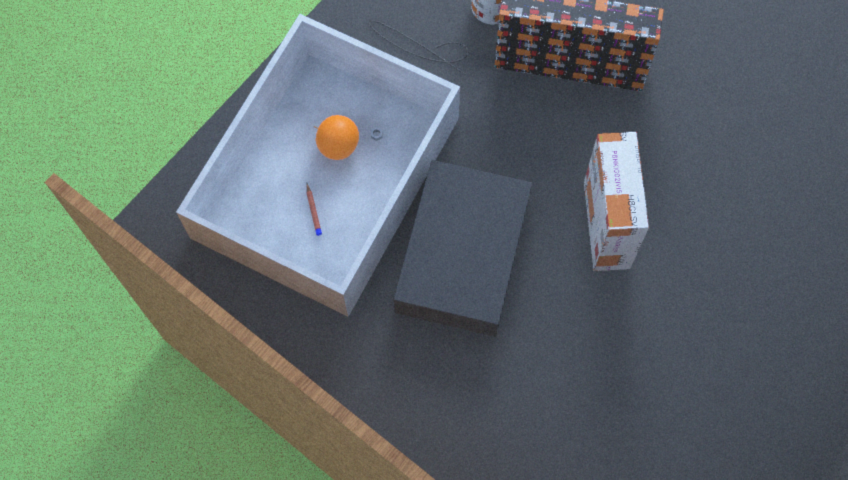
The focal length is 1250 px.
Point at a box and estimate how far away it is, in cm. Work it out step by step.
Position in the image: (579, 40)
Edges: (498, 25), (655, 50)
Span in pixels = √((655 − 498)² + (50 − 25)²) = 159 px
Real span ≈ 25.9 cm
Distance from the camera = focal length × real span / span in pixels = 1250 × 25.9 / 159 = 203.6 cm
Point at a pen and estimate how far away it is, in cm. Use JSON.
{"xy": [313, 211], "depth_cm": 209.0}
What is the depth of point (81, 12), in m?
2.961
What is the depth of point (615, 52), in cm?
206.5
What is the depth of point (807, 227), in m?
2.086
